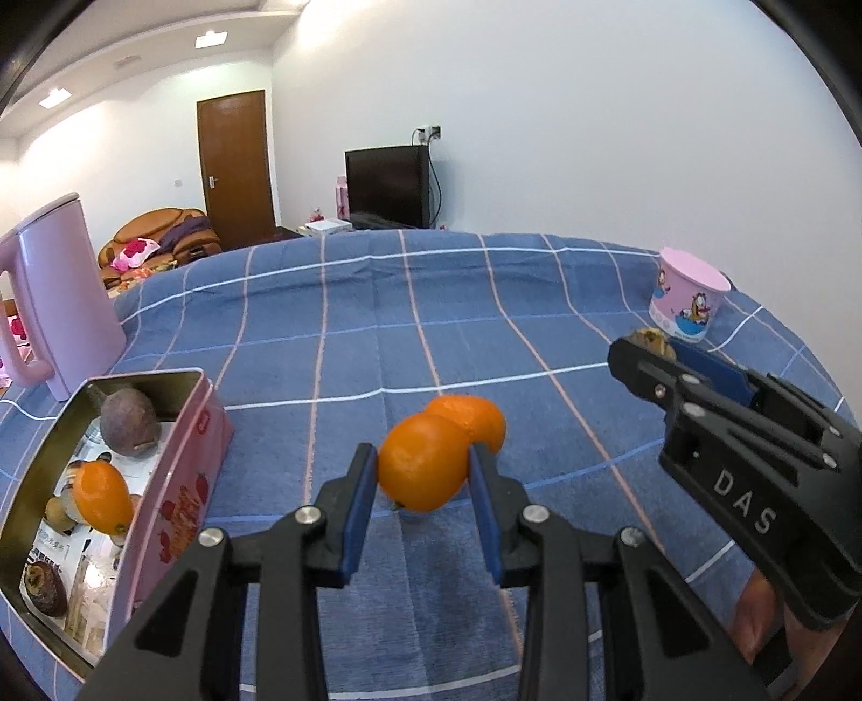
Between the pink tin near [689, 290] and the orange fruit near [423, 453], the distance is 348 millimeters.
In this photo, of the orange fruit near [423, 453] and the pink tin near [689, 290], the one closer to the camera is the orange fruit.
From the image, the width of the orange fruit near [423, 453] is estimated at 33 millimeters.
